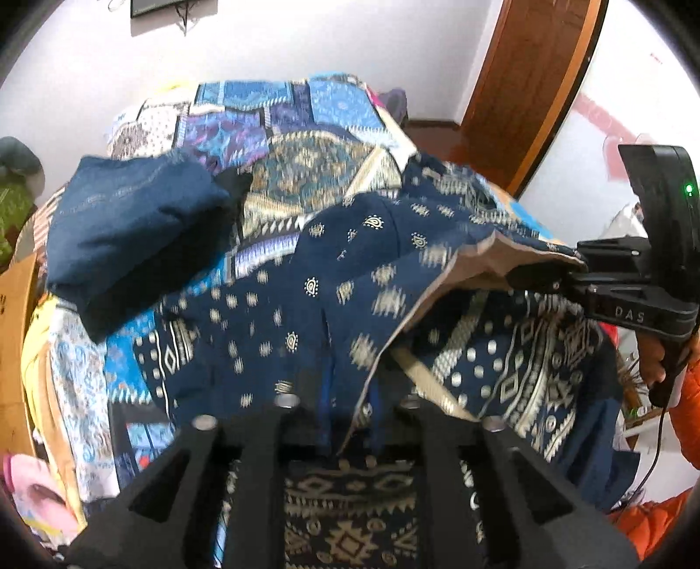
[INFO] the spot at pixel (155, 111) vs the spot at pixel (156, 361) depth delta (mm): 157
[INFO] the spot at pixel (416, 426) depth from viewpoint (mm): 72
[INFO] the spot at pixel (161, 426) z-depth (mm): 209
[INFO] direct distance the spot at pixel (346, 132)–the spot at pixel (161, 426) (mm): 648
[INFO] distance between the spot at pixel (156, 361) and the spot at pixel (416, 426) (mm): 274
[INFO] the spot at pixel (512, 163) distance from viewpoint (mm): 1580
[INFO] the spot at pixel (346, 132) depth value (mm): 559
[INFO] camera-to-spot at pixel (410, 371) distance (mm): 202
